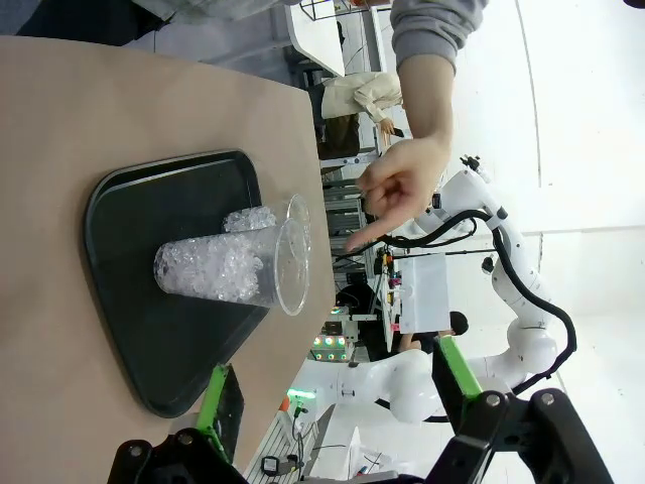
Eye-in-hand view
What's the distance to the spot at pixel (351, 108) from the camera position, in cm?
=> Approx. 233.8 cm
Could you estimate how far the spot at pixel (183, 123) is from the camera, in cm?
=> Approx. 41.2 cm
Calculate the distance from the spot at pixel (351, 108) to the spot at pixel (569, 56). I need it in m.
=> Approx. 2.719 m
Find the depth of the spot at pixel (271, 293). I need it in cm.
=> Approx. 31.1 cm
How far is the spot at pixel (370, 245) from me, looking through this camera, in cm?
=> Approx. 245.1 cm
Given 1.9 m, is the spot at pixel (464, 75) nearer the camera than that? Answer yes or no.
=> No
